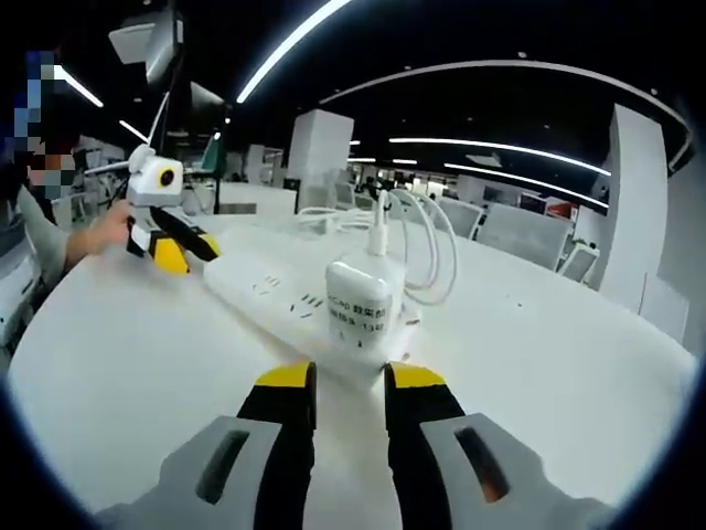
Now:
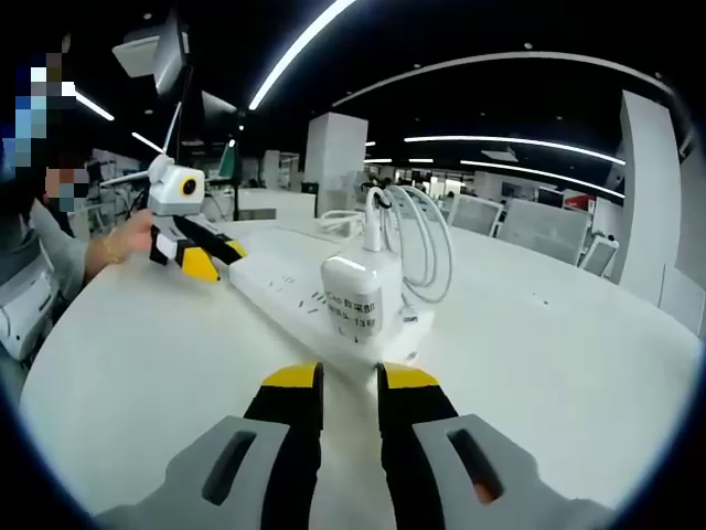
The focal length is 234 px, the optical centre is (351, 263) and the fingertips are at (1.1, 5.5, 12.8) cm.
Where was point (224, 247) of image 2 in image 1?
[197, 240]
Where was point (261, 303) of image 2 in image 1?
[243, 305]
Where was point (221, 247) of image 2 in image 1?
[194, 240]
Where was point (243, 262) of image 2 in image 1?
[222, 259]
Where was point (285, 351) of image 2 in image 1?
[268, 352]
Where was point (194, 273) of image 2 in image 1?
[165, 264]
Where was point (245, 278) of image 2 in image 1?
[223, 277]
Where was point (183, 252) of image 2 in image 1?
[156, 243]
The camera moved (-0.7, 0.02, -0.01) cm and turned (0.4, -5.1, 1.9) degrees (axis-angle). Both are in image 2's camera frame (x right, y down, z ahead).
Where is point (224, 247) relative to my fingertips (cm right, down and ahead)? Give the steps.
Match in image 1: (197, 240)
Lens distortion: too large to triangulate
Depth by eye ~ 25.1 cm
Right of the camera ~ -15.3 cm
Down from the camera ~ -1.9 cm
From the fingertips = (right, down, depth) - fingertips = (-15.3, -1.9, 25.1) - (1.1, 5.5, 12.8) = (-16.4, -7.4, 12.3) cm
Between the fingers? no
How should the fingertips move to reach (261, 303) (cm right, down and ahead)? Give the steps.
Match in image 1: (243, 305)
Lens distortion: small
Corrected for the turn = (243, 305) rotated by (-0.4, 5.1, -1.9) degrees = (269, 308)
Shift in x = 269 - 261 = 8 px, too small to triangulate
Depth by eye ~ 19.7 cm
Right of the camera ~ -8.0 cm
Down from the camera ~ 3.5 cm
From the fingertips = (right, down, depth) - fingertips = (-8.0, 3.5, 19.7) - (1.1, 5.5, 12.8) = (-9.1, -2.0, 6.9) cm
Between the fingers? no
